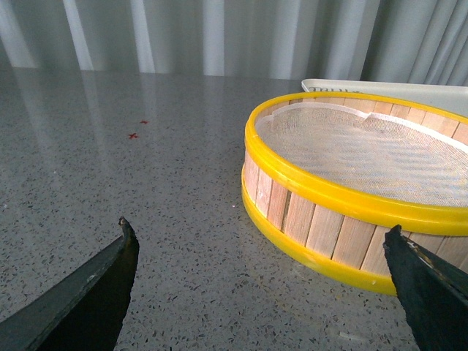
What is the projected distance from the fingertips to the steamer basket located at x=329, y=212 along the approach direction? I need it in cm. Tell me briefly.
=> Something like 6.4 centimeters.
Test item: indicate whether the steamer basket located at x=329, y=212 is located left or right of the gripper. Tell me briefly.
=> Looks like right.
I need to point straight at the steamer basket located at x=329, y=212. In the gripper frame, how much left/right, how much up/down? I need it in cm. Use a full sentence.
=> It's 4.8 centimeters right and 3.5 centimeters down in the gripper's frame.
